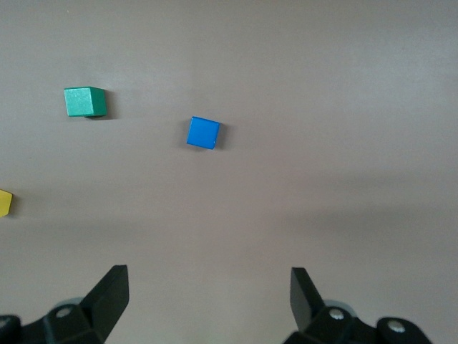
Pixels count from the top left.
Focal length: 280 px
Query: I'm trying to figure out if the yellow cube @ x=5, y=196 or the blue block @ x=202, y=134 is closer to the camera. Which?
Result: blue block
Query: Is the blue block @ x=202, y=134 small enough across to fit a 30mm opening? (yes/no)
Result: no
